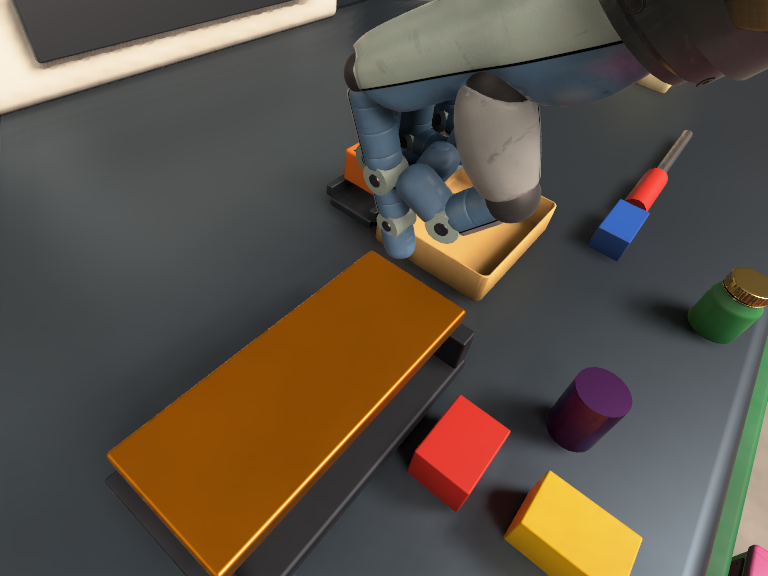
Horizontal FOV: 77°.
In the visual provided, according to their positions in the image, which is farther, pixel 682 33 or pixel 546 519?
pixel 546 519

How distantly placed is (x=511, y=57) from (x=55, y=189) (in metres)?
0.762

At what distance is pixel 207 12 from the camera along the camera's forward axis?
3.057ft

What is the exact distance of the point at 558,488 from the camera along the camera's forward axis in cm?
42.9

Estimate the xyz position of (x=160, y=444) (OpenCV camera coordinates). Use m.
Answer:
(-0.162, 0.113, 0.346)

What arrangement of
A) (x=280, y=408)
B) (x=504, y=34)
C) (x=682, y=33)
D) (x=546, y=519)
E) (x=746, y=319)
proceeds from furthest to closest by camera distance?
(x=746, y=319)
(x=546, y=519)
(x=280, y=408)
(x=504, y=34)
(x=682, y=33)

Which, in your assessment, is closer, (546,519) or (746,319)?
(546,519)

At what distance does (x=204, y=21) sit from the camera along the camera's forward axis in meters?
0.937

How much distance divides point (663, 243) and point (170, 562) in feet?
2.595

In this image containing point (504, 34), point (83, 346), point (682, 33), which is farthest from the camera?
point (83, 346)

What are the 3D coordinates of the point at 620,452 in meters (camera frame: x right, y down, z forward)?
(0.255, 0.177, 0.515)

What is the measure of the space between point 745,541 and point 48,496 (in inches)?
63.56

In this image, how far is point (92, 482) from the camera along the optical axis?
0.433 metres

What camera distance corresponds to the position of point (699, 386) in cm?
58.7

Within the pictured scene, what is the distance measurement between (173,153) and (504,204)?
0.754 meters

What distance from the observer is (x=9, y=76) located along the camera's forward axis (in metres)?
0.760

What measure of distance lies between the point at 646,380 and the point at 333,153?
59.1 cm

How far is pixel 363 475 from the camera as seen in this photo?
1.448 feet

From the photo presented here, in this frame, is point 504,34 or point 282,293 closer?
point 504,34

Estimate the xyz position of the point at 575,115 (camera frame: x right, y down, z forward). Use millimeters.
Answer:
(417, -376, 1041)

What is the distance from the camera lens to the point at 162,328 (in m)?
0.552

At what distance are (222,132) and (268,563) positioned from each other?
694mm

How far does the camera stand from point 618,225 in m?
0.723
